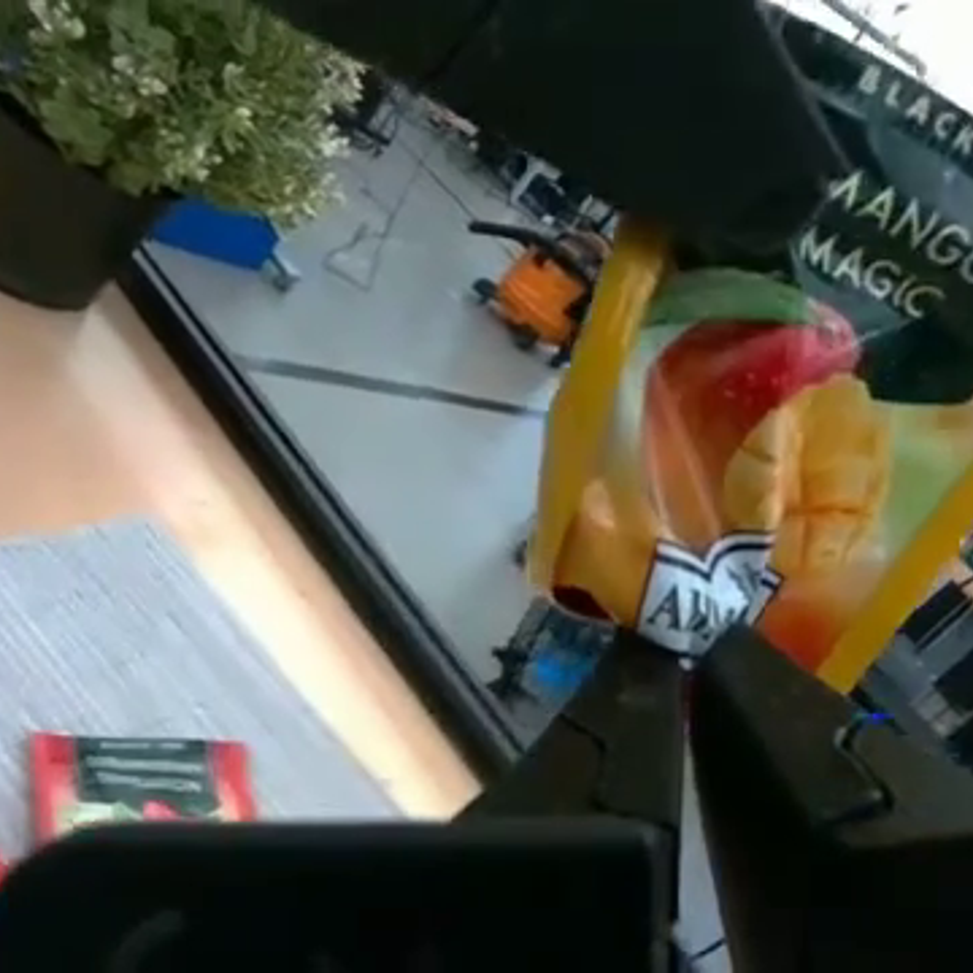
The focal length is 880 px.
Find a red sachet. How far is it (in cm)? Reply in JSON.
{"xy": [109, 779], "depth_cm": 25.4}
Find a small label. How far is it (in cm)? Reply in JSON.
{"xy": [709, 590], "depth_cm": 9.8}
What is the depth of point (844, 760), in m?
0.067
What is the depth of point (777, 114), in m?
0.078
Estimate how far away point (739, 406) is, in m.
0.099
